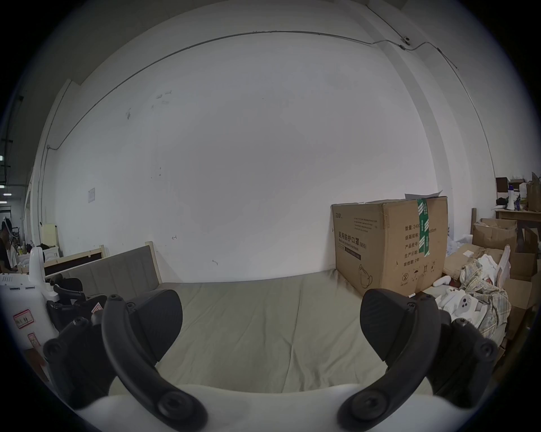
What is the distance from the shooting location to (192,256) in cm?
116.1

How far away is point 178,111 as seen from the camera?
1103mm

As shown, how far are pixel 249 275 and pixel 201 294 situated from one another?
390 millimetres

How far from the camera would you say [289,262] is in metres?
1.165

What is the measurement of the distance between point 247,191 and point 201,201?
1.191 feet

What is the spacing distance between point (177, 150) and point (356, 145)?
1.481 m

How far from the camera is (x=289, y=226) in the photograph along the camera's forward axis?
3.790 ft

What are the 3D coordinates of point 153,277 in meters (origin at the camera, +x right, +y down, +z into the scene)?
(-0.989, 0.519, 1.051)

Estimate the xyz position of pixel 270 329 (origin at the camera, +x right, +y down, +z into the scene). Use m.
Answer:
(-0.002, 0.491, 0.585)

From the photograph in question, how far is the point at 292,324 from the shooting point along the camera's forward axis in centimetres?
59.8

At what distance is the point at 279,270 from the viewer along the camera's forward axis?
116.7cm

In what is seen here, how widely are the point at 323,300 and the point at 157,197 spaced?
56.39 inches

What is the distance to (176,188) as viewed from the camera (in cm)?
113.5

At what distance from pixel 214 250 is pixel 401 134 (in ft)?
6.711

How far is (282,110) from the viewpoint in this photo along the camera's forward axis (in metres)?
1.115

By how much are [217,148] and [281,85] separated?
799 mm

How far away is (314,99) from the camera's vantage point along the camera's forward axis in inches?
43.46

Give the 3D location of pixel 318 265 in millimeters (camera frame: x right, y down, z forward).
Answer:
(374, 383, 1166)
